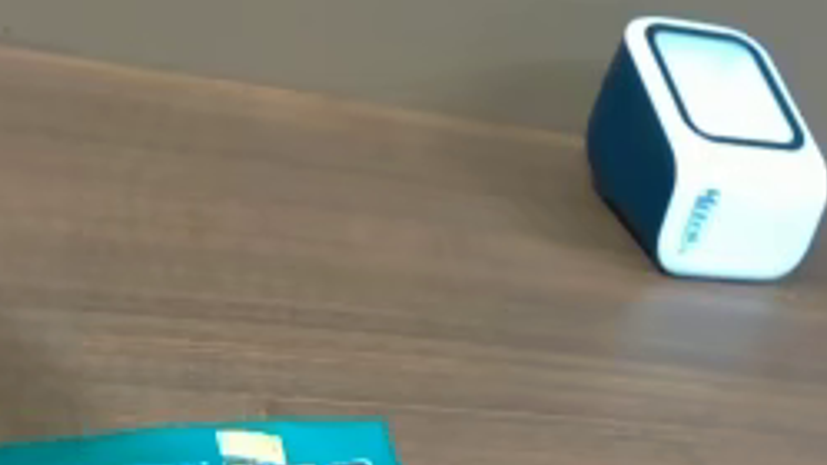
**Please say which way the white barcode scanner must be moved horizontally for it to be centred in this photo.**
left

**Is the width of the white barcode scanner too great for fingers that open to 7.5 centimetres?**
yes

